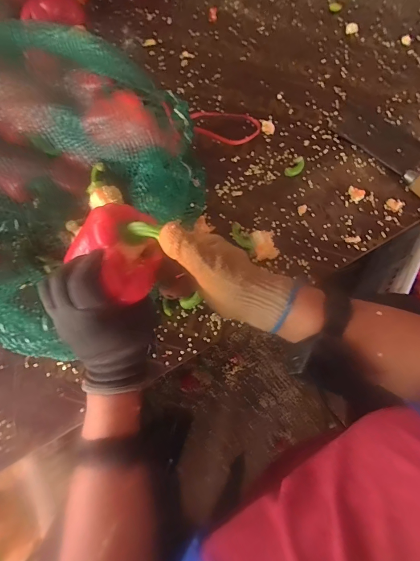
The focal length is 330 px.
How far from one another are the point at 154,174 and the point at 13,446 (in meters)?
0.397

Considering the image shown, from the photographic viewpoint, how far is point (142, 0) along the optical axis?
24.49 inches

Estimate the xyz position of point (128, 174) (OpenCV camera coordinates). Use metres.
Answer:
(-0.116, -0.153, 0.472)

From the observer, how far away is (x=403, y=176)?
0.523 metres

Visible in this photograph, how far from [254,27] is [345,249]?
460mm

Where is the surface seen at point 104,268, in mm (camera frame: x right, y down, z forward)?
(-96, -12, 307)

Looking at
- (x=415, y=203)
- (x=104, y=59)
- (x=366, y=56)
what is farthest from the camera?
(x=366, y=56)

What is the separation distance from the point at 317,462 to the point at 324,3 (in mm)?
765

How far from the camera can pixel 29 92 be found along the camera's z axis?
0.478m

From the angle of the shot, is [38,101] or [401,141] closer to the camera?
[38,101]

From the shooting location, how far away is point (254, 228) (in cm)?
51.1

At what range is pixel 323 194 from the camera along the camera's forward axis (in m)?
0.527

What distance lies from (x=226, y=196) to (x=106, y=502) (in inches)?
16.28

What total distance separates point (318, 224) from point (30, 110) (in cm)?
45.6

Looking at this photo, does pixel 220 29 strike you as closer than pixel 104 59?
No

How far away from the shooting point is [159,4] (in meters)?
0.620

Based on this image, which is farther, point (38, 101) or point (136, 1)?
point (136, 1)

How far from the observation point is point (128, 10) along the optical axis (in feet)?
2.008

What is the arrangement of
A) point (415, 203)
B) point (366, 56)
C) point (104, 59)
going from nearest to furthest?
point (104, 59), point (415, 203), point (366, 56)

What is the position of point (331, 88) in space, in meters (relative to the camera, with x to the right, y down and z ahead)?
(0.215, -0.341, 0.572)

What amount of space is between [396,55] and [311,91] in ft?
0.615

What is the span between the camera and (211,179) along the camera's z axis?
53.1cm

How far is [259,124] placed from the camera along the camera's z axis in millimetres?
551
